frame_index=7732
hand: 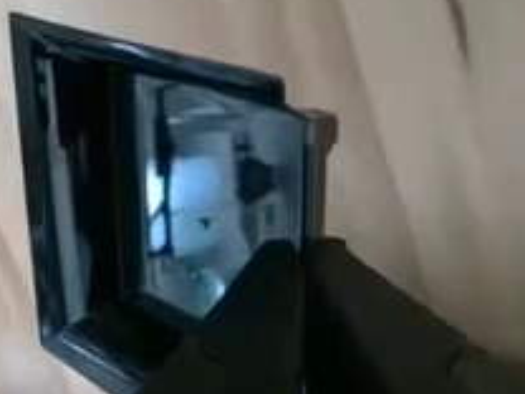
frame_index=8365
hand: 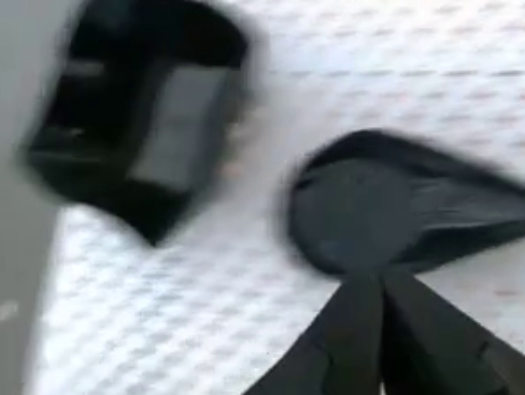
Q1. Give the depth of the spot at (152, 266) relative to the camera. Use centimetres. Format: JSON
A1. {"estimate_cm": 24}

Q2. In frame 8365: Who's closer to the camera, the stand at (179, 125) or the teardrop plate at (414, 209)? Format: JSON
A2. {"estimate": "teardrop plate"}

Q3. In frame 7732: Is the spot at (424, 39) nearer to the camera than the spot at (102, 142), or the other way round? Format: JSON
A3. {"estimate": "spot at (102, 142)"}

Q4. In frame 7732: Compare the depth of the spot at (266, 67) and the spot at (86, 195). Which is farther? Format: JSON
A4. {"estimate": "spot at (266, 67)"}

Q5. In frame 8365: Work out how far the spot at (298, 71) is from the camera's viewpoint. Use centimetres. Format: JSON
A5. {"estimate_cm": 21}

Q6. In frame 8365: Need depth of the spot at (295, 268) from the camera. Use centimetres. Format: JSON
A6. {"estimate_cm": 21}

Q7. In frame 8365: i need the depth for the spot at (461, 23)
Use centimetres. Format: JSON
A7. {"estimate_cm": 19}

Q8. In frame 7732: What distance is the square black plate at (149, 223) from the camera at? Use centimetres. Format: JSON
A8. {"estimate_cm": 13}

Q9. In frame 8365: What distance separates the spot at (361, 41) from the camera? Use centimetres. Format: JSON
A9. {"estimate_cm": 20}

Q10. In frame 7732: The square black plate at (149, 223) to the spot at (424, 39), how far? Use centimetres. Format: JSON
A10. {"estimate_cm": 7}

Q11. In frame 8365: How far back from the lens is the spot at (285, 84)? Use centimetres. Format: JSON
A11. {"estimate_cm": 22}

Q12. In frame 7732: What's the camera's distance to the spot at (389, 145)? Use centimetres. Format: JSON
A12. {"estimate_cm": 18}

